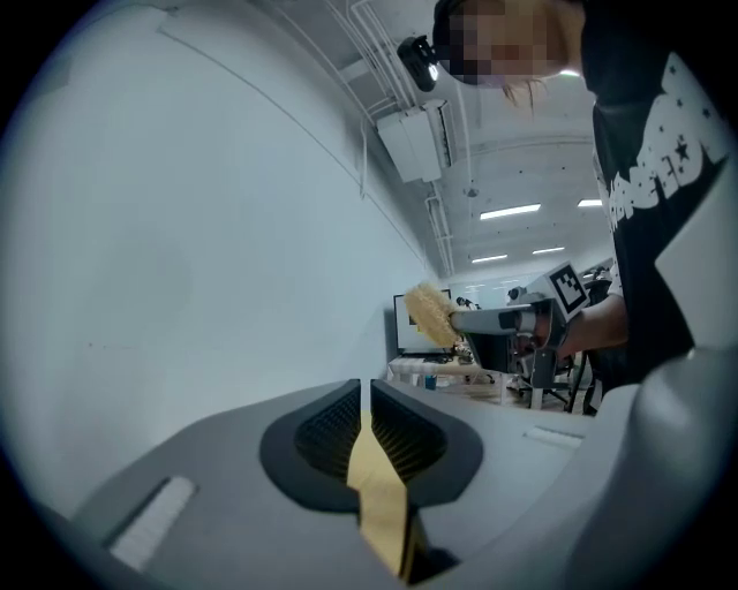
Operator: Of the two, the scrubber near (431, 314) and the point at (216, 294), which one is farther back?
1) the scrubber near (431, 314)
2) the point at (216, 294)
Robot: 2
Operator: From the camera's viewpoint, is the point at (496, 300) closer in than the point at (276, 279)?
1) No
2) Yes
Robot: 1
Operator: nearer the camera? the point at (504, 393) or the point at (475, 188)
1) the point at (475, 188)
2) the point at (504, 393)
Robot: 2
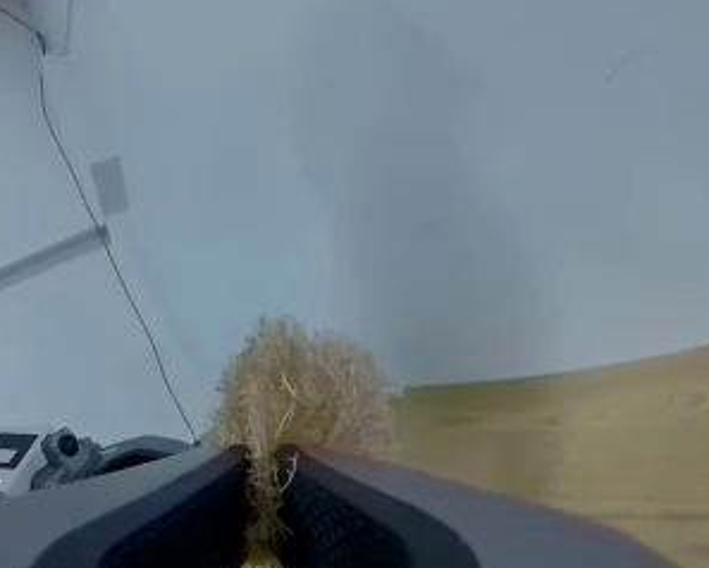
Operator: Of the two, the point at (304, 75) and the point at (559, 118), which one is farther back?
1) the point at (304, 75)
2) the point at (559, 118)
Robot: 1
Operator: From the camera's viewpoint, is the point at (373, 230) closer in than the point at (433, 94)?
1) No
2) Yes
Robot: 1
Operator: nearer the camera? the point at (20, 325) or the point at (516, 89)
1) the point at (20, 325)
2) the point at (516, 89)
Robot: 2
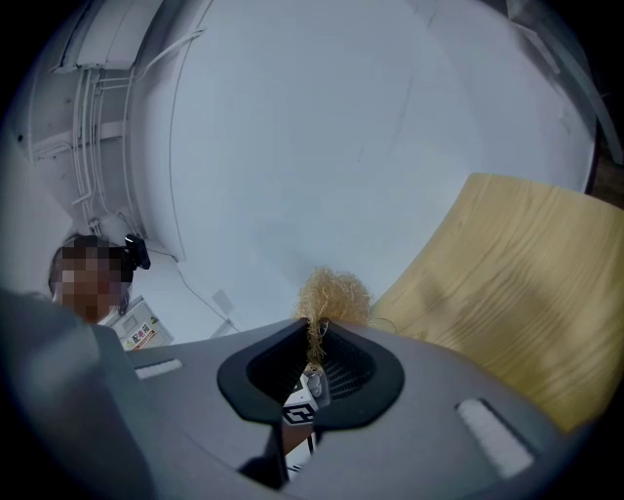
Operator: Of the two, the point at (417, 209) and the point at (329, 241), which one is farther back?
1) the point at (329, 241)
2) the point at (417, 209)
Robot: 1
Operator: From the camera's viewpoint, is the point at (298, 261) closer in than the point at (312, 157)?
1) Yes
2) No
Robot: 2
